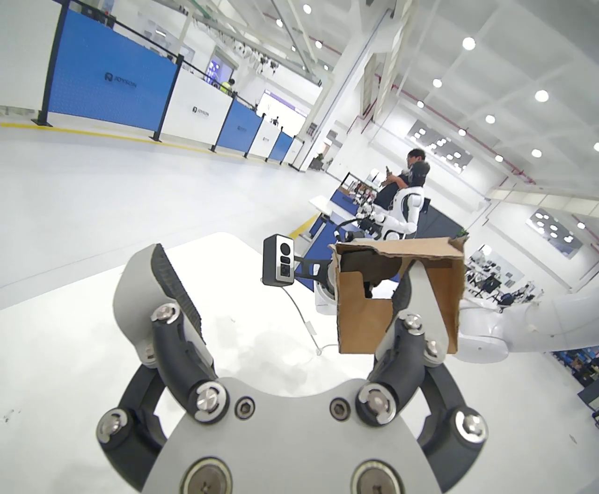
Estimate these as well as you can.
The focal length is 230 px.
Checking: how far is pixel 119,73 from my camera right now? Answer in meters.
2.154m.
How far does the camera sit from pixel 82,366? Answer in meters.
0.271m.
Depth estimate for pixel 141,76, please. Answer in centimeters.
237.5cm.
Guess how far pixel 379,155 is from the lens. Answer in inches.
259.1in.
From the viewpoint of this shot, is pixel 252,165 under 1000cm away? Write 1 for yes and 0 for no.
1
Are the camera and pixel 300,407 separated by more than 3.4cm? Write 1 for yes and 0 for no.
1
